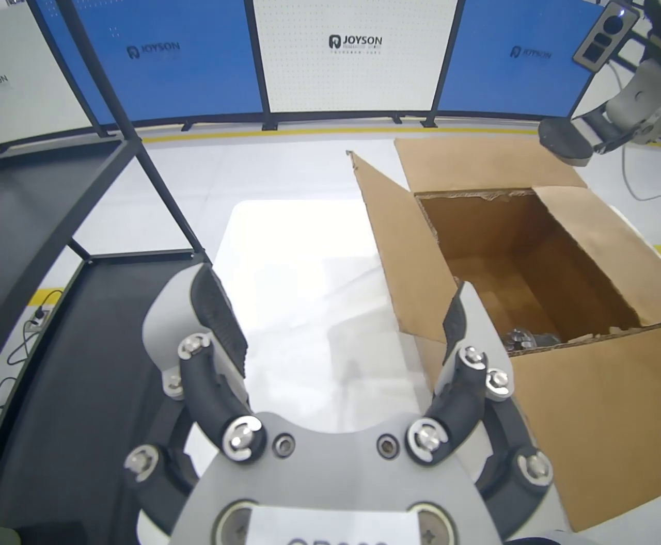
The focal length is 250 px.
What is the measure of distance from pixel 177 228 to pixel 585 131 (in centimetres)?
171.7

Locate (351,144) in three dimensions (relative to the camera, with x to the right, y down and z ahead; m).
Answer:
(0.146, -1.109, 2.093)

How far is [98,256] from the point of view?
74.3 cm

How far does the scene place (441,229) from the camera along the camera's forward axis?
1.343ft

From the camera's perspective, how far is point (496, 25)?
1.772m

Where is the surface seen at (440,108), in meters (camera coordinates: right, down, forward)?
(0.999, -1.567, 2.273)

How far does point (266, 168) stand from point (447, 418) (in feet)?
6.778

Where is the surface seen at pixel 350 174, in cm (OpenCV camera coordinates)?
(12.3, -73.9, 182.4)

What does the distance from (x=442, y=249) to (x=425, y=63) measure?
7.731 ft

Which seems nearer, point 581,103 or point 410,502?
point 410,502

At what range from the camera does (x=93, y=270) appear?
0.732 m

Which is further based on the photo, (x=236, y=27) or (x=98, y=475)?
(x=236, y=27)

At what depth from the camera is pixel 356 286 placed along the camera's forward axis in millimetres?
446

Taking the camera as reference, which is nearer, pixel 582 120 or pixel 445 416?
pixel 445 416

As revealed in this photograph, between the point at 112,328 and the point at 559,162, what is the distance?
3.394ft

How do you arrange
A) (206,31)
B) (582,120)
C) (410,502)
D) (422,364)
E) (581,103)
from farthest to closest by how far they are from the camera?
1. (581,103)
2. (206,31)
3. (422,364)
4. (582,120)
5. (410,502)

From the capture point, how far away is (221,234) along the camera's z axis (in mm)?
1427

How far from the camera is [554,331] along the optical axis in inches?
15.08

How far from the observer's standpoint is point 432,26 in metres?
1.771

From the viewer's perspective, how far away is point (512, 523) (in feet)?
0.163

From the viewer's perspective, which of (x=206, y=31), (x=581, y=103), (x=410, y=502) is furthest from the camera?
(x=581, y=103)

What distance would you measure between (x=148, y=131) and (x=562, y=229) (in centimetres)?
310.0

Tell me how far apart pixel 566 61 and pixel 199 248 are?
338.8 cm
